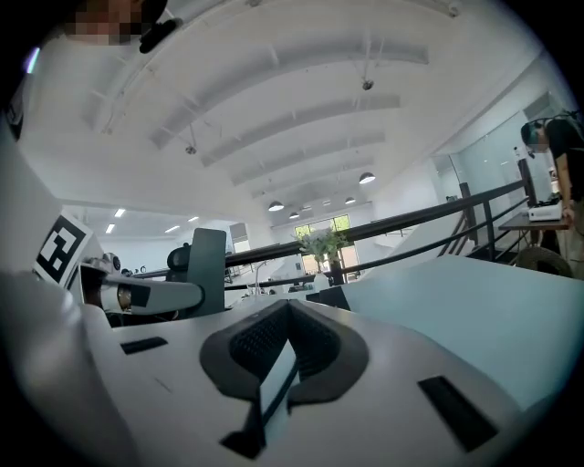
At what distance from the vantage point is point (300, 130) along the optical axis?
10.474ft

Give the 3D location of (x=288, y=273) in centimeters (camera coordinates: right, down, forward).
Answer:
(-19.4, 261.8, 834.2)

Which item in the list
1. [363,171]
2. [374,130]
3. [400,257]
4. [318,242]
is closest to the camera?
[318,242]

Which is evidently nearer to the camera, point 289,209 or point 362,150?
point 362,150

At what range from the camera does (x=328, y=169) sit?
16.821 feet

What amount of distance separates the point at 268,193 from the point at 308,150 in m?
2.708

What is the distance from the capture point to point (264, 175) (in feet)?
15.680

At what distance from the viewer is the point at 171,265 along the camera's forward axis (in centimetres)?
78.4

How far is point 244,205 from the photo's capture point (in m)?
5.834

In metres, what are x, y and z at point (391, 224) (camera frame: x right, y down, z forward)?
(0.575, -0.037, 0.689)

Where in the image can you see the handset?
[207, 268]

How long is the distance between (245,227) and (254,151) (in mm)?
3427

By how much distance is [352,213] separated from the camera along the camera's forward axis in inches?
282.86

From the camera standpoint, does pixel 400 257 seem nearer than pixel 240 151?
Yes

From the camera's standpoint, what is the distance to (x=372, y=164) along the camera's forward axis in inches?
194.46

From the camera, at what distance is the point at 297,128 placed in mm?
2990

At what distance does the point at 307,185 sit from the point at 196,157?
4471 mm

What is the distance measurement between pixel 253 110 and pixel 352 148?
329.5 cm
